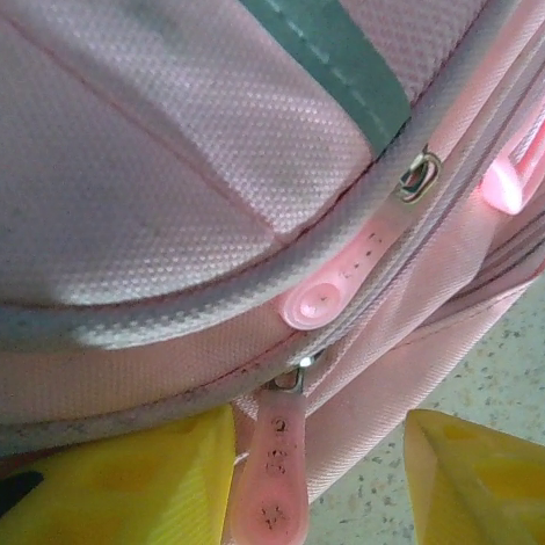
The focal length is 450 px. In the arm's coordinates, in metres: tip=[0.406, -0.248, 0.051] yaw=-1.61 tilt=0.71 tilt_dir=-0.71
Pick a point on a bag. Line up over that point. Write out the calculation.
Bag: pixel (220, 190)
Going straight down, the gripper lands at: (305, 424)
Offset right in the picture ≈ -0.028 m
Offset up in the picture ≈ 0.043 m
Picture right, in the arm's axes = (cos(yaw), sin(yaw)) = (cos(-1.61), sin(-1.61)) = (-0.039, -0.999)
Picture up, in the arm's axes = (-sin(yaw), cos(yaw)) = (0.999, -0.039)
Move = offset right × picture right + offset up × picture up = -0.028 × (-0.039, -0.999) + 0.043 × (0.999, -0.039) = (0.044, 0.026) m
Goal = tip + move = (0.406, -0.248) + (0.044, 0.026) = (0.450, -0.222) m
Distance to move = √(0.044² + 0.026²) = 0.051 m
Already lined up (within 0.02 m)? 0.051 ≥ 0.02, so no
